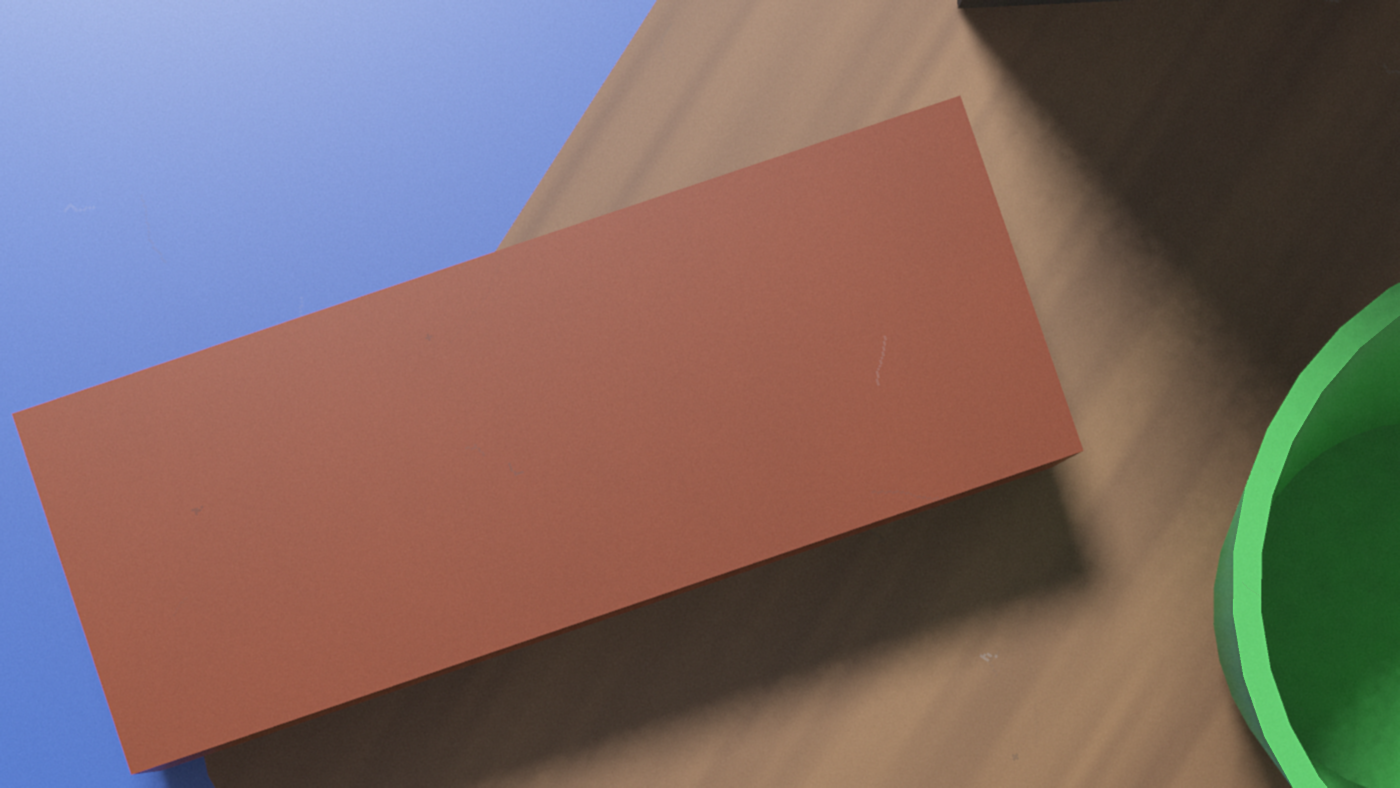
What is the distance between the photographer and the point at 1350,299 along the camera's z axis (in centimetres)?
56.1

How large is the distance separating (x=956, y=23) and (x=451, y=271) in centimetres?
8.2

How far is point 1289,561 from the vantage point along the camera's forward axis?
0.554m

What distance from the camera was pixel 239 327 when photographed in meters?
0.557

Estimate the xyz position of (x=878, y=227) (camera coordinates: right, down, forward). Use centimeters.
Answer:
(2.2, -2.0, 52.4)

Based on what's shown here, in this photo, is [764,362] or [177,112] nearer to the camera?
[764,362]

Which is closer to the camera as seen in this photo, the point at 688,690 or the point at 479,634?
the point at 479,634

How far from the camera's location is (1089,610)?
1.826ft

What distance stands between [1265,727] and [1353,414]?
8.1 cm

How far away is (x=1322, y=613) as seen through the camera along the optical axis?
55.3cm

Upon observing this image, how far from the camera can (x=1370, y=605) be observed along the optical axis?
554mm

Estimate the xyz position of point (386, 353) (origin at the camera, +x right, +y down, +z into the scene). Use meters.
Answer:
(-0.038, -0.005, 0.521)

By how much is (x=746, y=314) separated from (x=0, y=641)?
0.108 m

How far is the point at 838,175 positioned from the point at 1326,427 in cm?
6.7

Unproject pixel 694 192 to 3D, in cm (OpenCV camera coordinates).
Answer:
(-0.1, -2.4, 52.3)

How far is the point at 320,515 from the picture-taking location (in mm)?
519

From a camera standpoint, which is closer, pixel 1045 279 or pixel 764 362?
pixel 764 362

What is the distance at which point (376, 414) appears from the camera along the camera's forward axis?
520mm

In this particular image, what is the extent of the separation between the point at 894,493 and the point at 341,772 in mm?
84

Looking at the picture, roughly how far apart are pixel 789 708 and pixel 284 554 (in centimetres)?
7.4

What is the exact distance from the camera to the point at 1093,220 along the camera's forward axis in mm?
560
